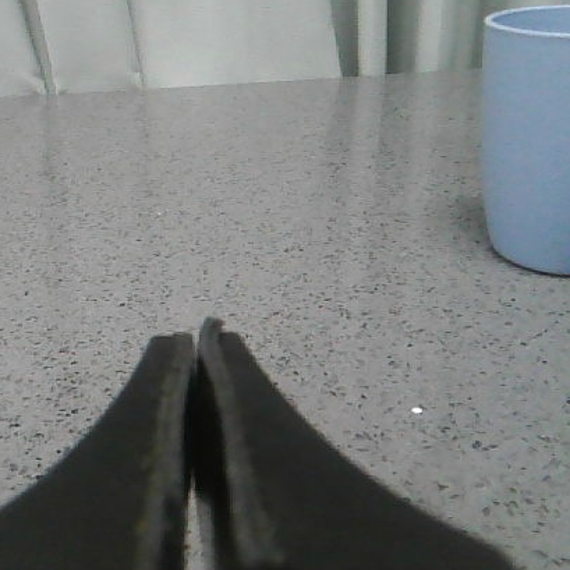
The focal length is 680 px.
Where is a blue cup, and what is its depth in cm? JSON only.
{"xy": [559, 153], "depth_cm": 27.3}
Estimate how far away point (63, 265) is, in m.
0.342
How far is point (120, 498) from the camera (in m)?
0.068
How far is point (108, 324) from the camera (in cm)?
28.9
